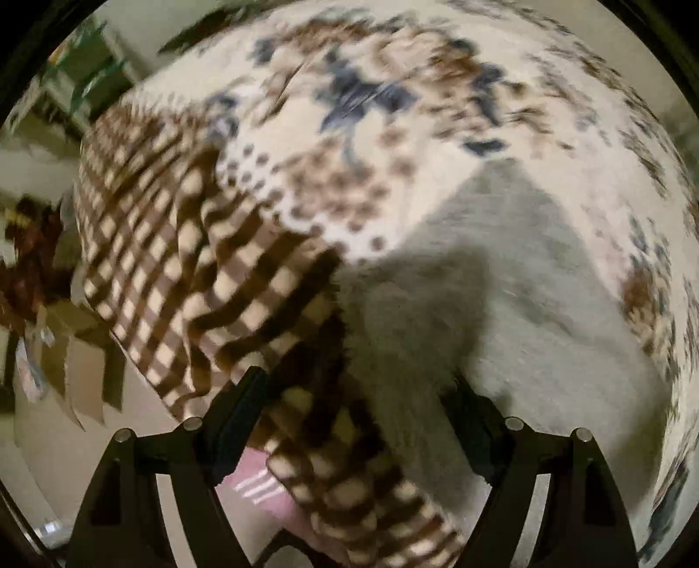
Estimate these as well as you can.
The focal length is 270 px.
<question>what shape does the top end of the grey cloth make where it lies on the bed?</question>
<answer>it comes to a pointed corner, a bit like a triangle.</answer>
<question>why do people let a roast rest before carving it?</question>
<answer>resting helps the meat hold on to its juices when it's cut.</answer>
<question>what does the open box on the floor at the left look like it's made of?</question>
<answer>cardboard</answer>
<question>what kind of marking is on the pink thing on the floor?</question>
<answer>white stripes</answer>
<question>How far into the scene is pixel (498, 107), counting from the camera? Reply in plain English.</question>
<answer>Around 203 mm.</answer>
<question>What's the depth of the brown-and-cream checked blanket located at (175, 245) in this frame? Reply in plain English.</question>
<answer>I'd estimate 157 mm.</answer>
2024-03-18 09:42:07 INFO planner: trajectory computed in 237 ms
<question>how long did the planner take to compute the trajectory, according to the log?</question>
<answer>it took 237 ms.</answer>
